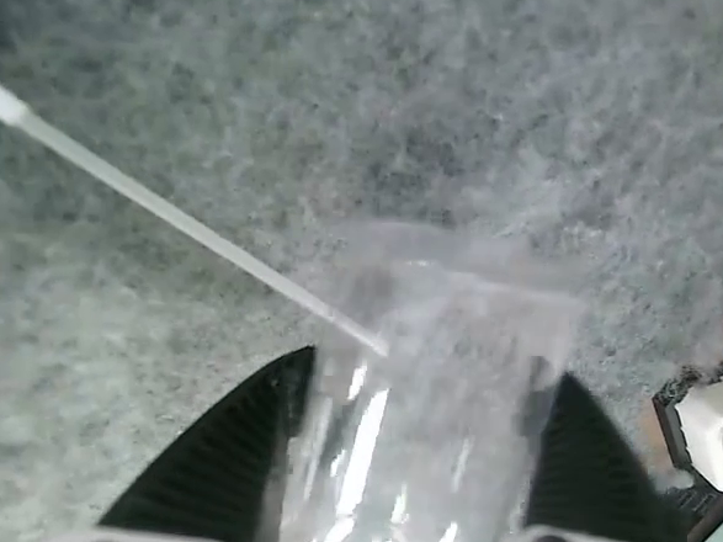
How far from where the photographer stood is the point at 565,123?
0.145 meters

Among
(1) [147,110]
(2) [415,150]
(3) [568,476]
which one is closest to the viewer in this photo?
(3) [568,476]

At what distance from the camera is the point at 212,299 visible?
0.447 feet

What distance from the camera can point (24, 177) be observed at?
116mm

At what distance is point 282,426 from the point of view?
4.33 inches

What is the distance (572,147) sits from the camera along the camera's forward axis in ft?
0.488

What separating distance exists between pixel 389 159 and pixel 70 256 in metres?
0.075

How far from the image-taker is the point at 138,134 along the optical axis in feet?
0.385

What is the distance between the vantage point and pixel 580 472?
9.2cm

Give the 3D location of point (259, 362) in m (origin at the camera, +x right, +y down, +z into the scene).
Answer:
(-0.027, 0.024, 0.148)

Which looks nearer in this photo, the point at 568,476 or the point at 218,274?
the point at 568,476

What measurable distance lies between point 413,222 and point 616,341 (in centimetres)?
9.2

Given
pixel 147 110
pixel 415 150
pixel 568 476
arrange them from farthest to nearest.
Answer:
pixel 415 150
pixel 147 110
pixel 568 476

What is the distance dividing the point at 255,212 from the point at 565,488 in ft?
0.284

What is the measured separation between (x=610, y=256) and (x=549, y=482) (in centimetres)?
9.8

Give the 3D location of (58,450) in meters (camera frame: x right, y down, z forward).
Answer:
(-0.076, 0.045, 0.142)

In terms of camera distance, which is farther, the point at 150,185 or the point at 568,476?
the point at 150,185

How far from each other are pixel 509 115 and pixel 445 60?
23mm

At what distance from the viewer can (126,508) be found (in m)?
0.084

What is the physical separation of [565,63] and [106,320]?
0.127 m

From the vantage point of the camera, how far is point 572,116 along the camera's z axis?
145mm

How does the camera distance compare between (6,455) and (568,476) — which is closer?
(568,476)

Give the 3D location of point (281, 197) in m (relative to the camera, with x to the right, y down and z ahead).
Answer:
(-0.019, -0.017, 0.131)
